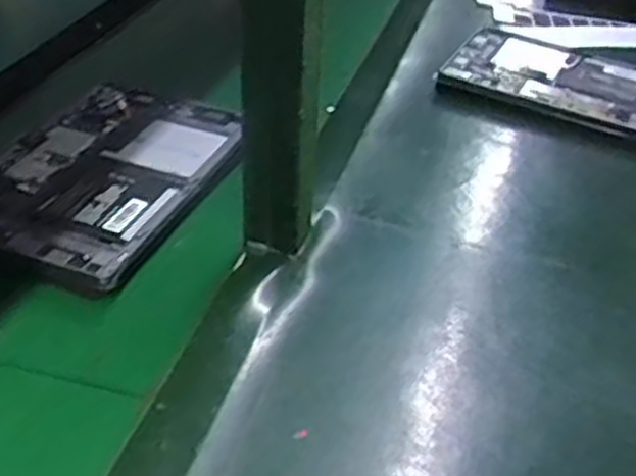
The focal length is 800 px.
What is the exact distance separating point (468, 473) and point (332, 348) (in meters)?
0.127

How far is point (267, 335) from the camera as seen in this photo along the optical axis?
543 millimetres

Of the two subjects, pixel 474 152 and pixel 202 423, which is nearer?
pixel 202 423

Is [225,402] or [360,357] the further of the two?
[360,357]

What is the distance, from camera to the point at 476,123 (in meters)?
0.808

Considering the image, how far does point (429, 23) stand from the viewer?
101.3 centimetres

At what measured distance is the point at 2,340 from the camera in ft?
1.782

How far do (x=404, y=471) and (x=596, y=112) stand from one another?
1.643 feet

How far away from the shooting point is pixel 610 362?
0.547 meters

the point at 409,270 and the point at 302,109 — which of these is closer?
the point at 302,109

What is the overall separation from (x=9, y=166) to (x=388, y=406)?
369 mm

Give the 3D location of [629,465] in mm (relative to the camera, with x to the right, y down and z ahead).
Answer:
(191, 140, 481)

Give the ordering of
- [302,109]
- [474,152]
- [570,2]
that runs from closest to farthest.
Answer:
[302,109]
[474,152]
[570,2]

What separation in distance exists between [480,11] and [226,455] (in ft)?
2.617

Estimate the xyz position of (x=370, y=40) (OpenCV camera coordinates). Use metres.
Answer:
(0.063, -0.240, 0.969)

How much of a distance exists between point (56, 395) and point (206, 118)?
33.2 centimetres

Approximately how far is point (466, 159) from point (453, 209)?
0.091m

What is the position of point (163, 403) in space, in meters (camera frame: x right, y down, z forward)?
(-0.094, 0.101, 0.491)

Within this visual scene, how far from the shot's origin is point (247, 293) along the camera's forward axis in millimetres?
575

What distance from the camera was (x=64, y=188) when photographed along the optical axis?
0.643 meters

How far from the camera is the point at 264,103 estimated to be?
53.6 cm

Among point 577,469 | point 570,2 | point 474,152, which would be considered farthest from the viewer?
point 570,2

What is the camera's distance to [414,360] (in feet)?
1.777
